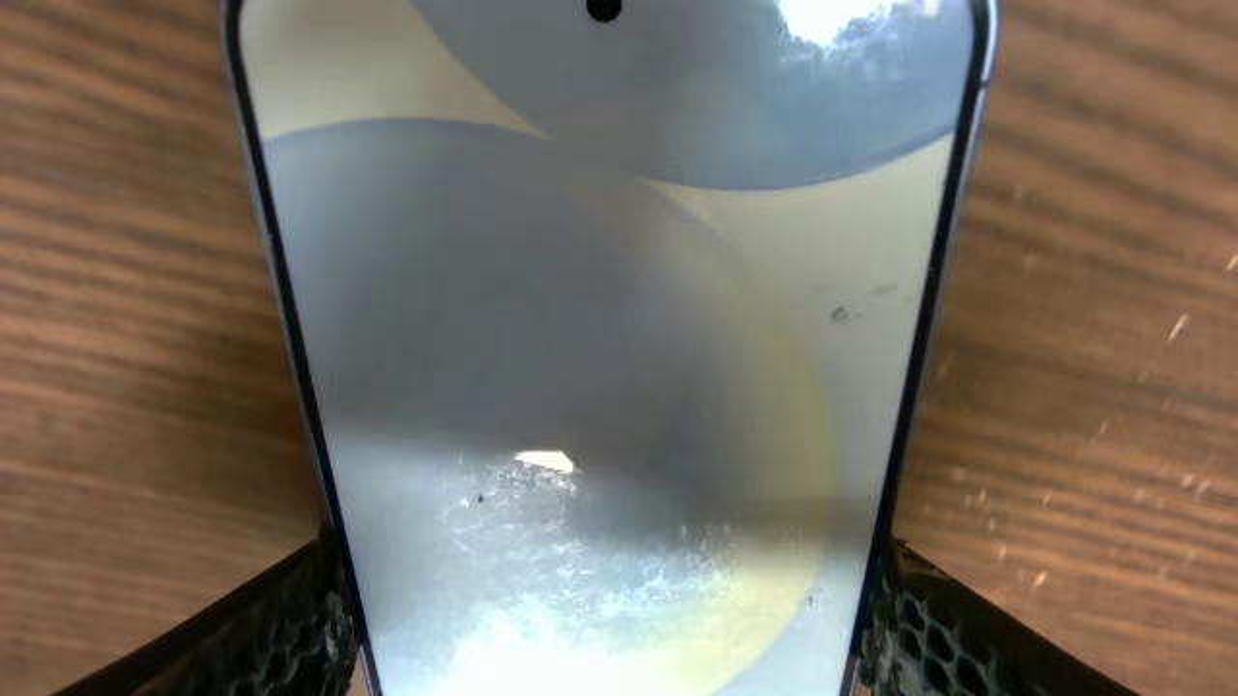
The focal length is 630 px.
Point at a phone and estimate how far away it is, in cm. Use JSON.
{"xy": [608, 196], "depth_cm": 6.7}
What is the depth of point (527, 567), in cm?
8.7
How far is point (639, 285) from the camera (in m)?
0.071
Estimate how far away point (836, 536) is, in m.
0.085
